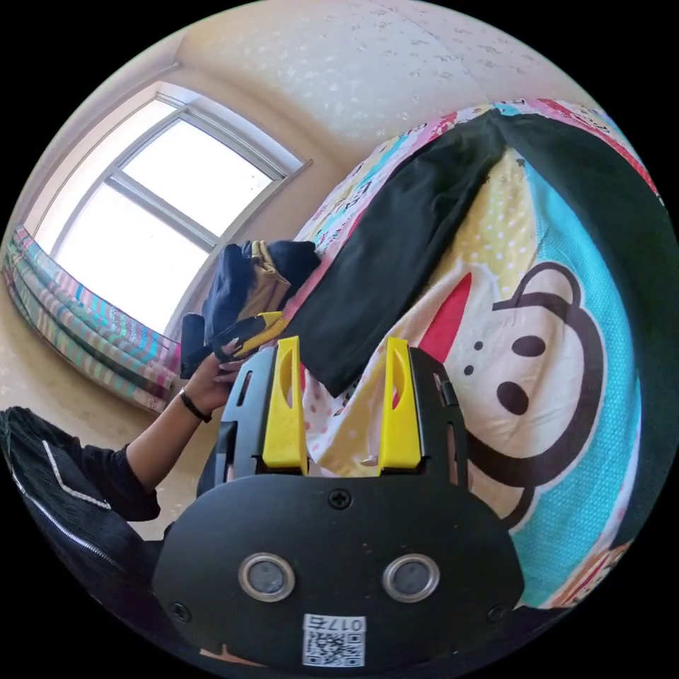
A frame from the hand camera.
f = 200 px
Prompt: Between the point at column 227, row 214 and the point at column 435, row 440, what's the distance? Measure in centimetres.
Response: 187.8

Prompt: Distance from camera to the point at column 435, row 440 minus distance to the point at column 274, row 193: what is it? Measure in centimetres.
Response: -116.6

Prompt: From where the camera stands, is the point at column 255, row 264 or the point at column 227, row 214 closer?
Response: point at column 255, row 264

